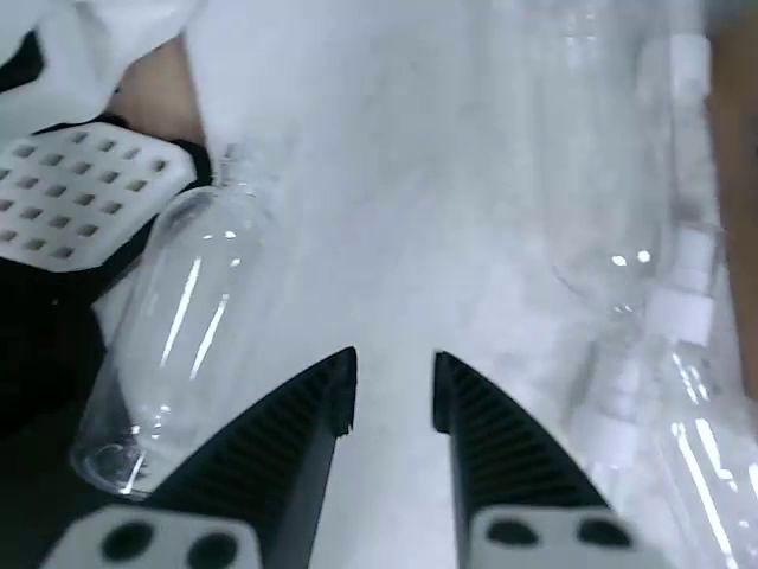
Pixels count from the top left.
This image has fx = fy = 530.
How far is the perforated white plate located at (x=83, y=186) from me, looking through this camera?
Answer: Approximately 18.8 cm.
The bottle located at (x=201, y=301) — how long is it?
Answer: Approximately 14.0 cm.
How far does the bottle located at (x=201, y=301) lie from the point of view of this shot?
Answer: Approximately 19.9 cm.
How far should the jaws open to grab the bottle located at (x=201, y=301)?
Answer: Approximately 4.8 cm.
